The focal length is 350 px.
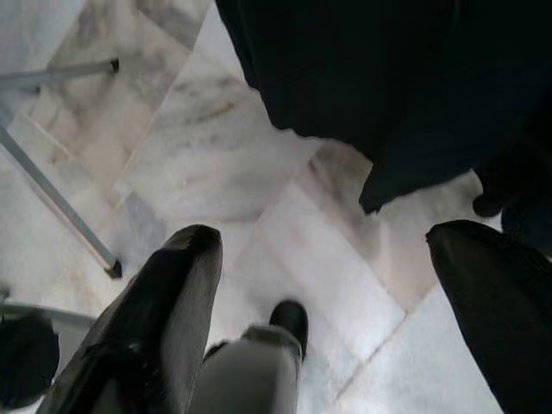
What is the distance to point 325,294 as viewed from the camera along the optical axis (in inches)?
24.87

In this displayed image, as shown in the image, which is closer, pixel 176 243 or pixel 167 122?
pixel 176 243

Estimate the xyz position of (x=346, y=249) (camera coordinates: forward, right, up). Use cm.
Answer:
(63.9, 12.9, -8.8)

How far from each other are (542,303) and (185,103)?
75.2 centimetres

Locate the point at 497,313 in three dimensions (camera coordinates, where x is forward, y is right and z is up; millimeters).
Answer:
(72, 46, -23)

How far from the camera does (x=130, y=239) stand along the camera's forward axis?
708 millimetres

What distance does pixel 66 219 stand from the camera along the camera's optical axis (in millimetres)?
583

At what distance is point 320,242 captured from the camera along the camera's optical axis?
648 millimetres

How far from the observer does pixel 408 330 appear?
0.603 m

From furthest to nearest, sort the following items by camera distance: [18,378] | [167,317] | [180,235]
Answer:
[18,378] > [180,235] > [167,317]

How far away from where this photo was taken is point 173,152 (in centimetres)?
72.4

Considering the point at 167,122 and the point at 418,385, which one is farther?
the point at 167,122

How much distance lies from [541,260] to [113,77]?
875 mm

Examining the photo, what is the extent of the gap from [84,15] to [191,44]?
0.982 ft

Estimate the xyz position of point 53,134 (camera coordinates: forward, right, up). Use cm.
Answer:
(78.1, -50.5, 15.4)

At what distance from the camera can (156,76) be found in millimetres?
759

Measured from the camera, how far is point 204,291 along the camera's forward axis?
3.35 inches

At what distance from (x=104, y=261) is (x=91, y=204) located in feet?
0.476

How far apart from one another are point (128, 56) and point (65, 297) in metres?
0.541

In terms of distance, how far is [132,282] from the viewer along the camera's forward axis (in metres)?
0.067

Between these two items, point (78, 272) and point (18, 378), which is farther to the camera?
point (78, 272)

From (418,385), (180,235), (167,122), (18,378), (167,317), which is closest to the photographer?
(167,317)

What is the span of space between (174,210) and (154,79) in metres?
0.297
